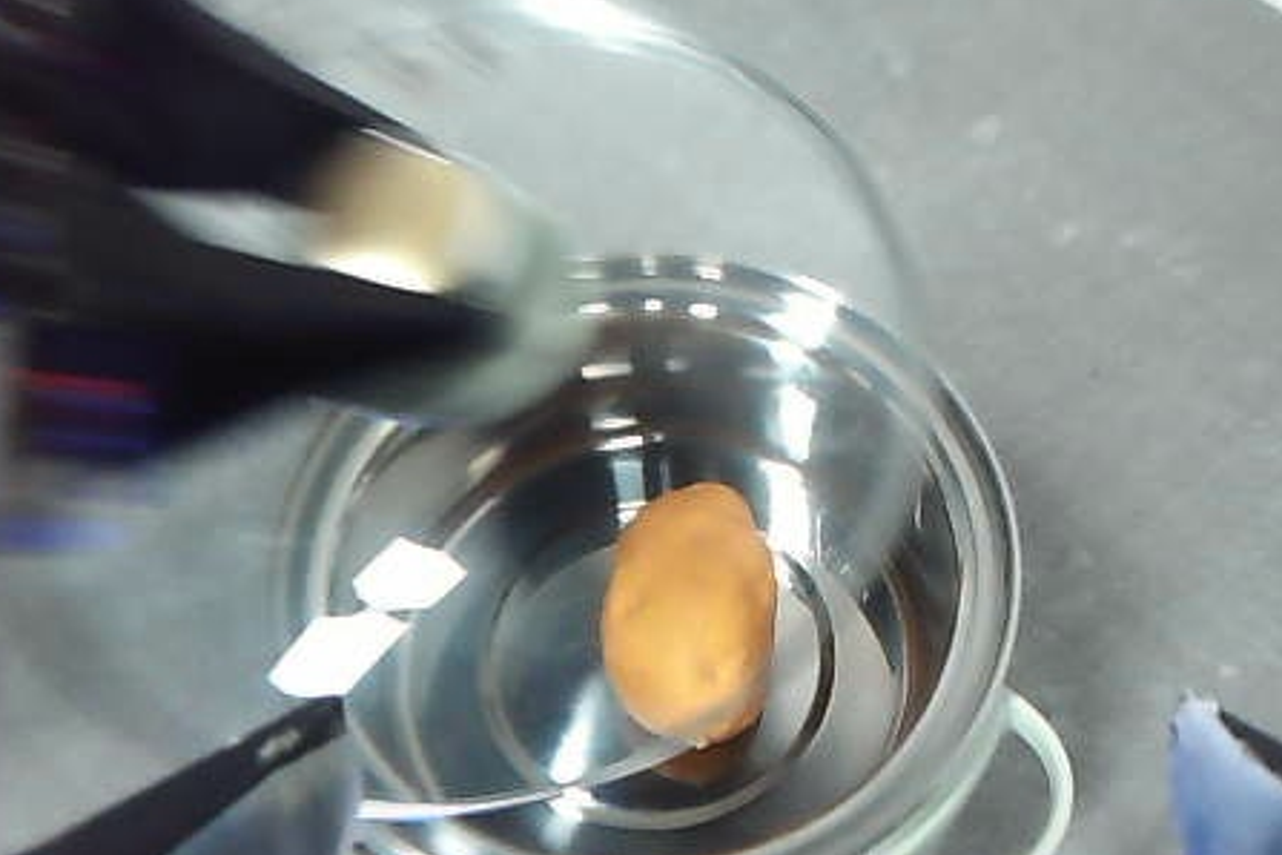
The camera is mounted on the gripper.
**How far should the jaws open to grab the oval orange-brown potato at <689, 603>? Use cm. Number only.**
5.8

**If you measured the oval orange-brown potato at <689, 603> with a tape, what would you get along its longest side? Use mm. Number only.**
89

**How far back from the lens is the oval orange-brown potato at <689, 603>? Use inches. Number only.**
17.0

